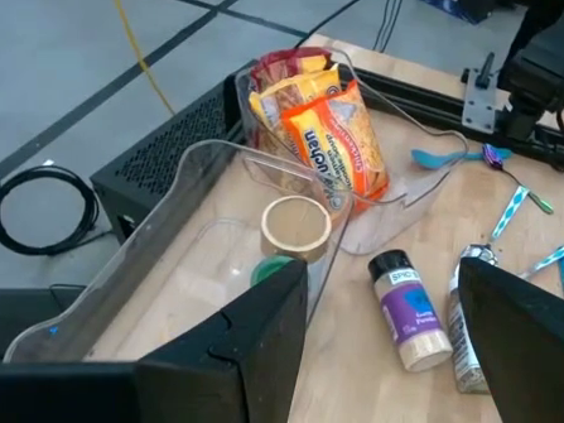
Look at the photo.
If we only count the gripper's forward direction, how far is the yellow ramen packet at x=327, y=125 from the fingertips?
36.2 centimeters
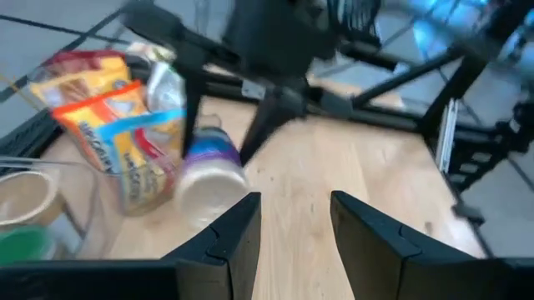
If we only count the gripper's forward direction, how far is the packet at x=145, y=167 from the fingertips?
19.8 centimeters
